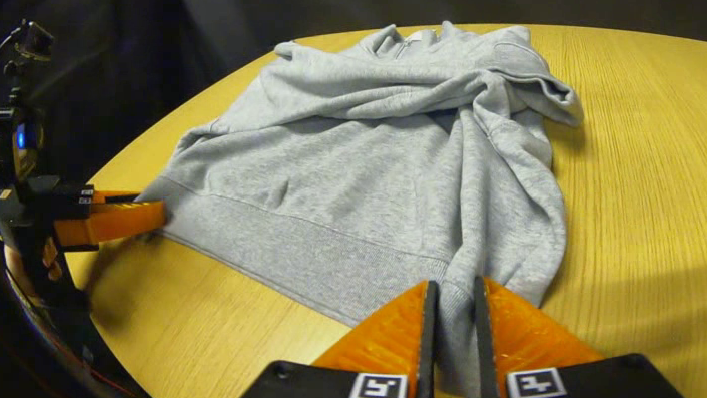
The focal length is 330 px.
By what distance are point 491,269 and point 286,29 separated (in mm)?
866

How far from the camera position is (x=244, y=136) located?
29.5 cm

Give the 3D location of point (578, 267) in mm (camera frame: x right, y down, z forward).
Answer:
(118, 48, 143)

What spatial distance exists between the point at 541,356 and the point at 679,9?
73.0 cm

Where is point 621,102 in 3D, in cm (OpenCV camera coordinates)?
(26.9, -10.5, 23.2)

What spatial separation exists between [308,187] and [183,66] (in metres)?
1.131

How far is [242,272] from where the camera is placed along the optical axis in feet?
0.691

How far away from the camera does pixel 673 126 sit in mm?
180

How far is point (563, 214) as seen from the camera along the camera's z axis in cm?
14.5

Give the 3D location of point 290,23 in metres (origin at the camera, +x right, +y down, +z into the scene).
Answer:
(-0.203, -0.507, 0.741)

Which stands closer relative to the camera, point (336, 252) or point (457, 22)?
point (336, 252)

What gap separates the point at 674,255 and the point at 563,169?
4.34 inches

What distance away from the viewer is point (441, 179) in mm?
191

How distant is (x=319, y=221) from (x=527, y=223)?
0.128 metres

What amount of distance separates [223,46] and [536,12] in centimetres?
93.5

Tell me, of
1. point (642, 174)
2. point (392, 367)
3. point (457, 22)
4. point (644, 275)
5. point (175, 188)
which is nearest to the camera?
point (392, 367)

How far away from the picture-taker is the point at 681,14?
0.265 metres

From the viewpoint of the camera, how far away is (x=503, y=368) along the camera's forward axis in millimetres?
76

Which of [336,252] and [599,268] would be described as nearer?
[599,268]

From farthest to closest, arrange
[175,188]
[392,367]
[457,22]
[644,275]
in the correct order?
[457,22] > [175,188] > [644,275] > [392,367]

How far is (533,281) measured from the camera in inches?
5.23

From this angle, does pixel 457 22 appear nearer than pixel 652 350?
No

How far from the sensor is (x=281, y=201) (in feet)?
0.792
